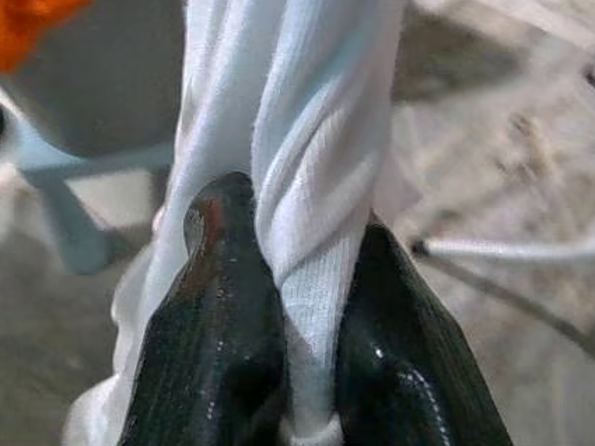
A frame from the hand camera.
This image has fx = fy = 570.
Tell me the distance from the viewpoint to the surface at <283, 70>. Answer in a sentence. The surface at <283, 70> has a depth from the camera of 2.4 in.
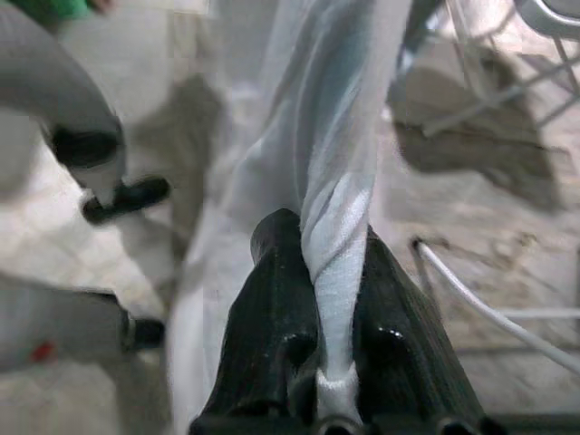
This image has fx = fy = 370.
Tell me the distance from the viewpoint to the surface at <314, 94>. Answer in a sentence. The surface at <314, 94> has a depth from the camera of 2.7 in.
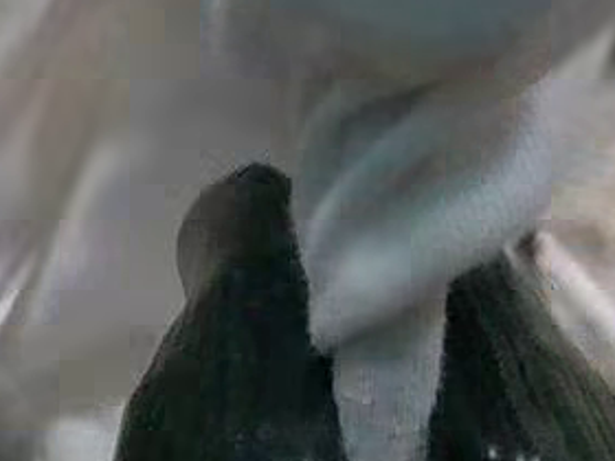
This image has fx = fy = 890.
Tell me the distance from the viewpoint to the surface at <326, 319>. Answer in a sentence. The surface at <326, 319> has a depth from the camera of 2.5 in.
